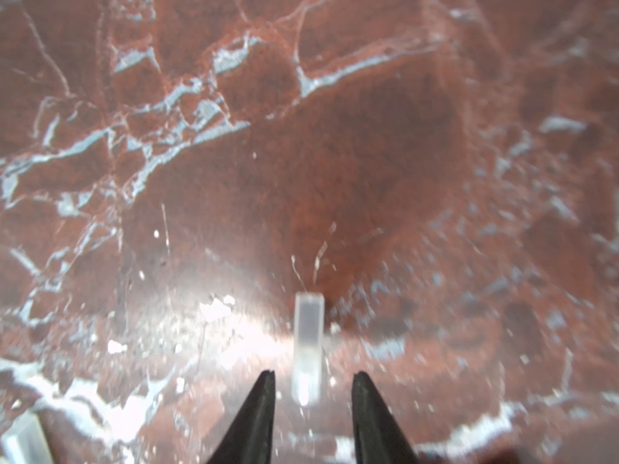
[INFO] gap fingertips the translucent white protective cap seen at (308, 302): 1.1 in.
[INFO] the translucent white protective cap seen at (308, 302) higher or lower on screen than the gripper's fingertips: Higher.
